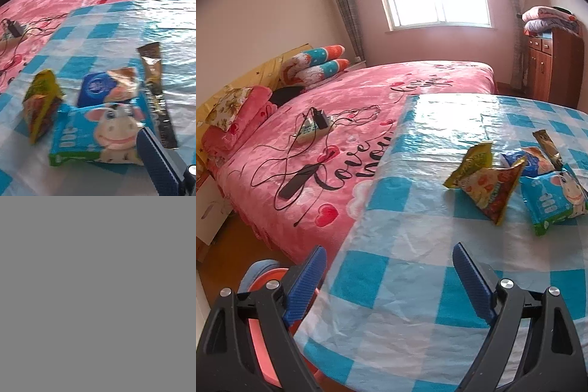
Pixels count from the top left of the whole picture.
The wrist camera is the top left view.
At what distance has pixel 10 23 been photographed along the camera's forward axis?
0.702m

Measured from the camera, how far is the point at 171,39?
0.944ft

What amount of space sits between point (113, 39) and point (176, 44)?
0.382 feet

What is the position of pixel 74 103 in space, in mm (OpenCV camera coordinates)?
(-31, 7, 259)

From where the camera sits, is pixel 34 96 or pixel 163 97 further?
pixel 34 96

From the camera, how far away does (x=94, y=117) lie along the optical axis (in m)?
0.190

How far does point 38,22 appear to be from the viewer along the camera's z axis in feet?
2.763

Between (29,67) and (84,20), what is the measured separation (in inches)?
7.06

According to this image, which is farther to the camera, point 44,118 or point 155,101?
point 44,118

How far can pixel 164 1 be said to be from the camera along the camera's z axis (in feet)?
1.261

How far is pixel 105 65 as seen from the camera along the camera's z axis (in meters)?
0.295

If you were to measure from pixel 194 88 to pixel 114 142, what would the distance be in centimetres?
11.8

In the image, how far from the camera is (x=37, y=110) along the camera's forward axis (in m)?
0.220

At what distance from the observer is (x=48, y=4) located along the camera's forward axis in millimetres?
999

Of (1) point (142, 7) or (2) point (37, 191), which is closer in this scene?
(2) point (37, 191)

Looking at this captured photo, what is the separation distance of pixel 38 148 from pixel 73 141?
0.064m

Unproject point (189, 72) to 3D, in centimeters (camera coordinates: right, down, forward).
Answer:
(12.0, -3.0, 23.1)
